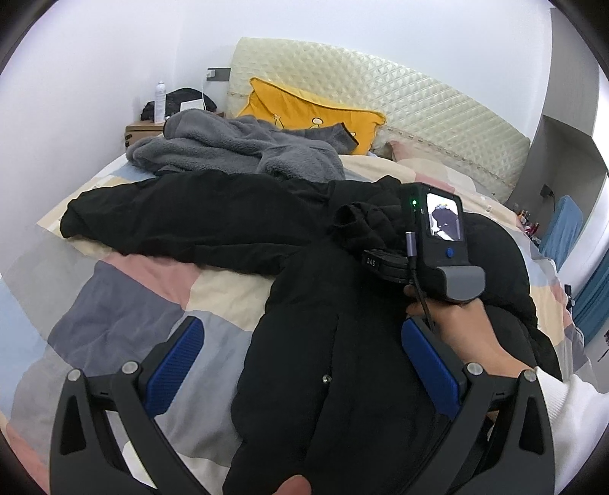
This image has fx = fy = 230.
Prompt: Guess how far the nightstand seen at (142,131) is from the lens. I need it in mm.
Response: ~836 millimetres

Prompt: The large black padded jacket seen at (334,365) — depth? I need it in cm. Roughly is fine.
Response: ~19 centimetres

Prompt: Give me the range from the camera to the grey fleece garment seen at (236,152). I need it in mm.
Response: ~529 millimetres

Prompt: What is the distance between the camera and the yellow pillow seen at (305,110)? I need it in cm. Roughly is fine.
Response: ~88 centimetres

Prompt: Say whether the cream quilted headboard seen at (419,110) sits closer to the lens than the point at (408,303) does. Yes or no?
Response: No

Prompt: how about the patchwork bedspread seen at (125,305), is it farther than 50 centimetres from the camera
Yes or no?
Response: No

